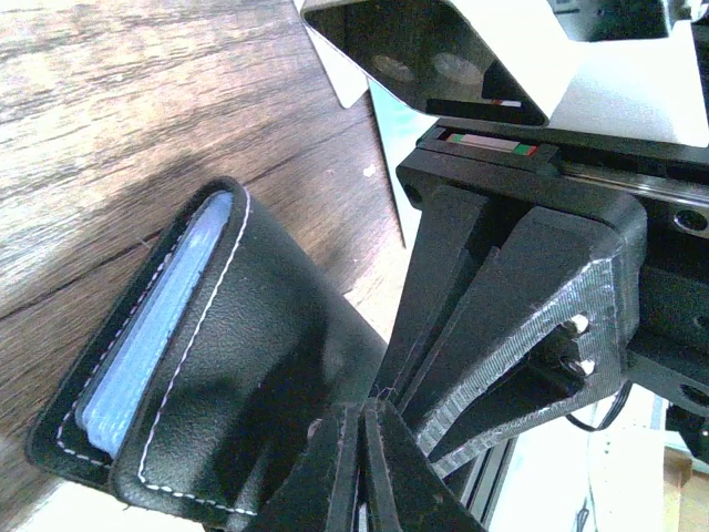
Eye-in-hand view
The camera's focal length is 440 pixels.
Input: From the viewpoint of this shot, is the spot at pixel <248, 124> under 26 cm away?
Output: yes
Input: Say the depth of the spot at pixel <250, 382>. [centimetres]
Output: 9.7 cm from the camera.
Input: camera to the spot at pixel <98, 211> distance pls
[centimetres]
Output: Roughly 9.6 cm.
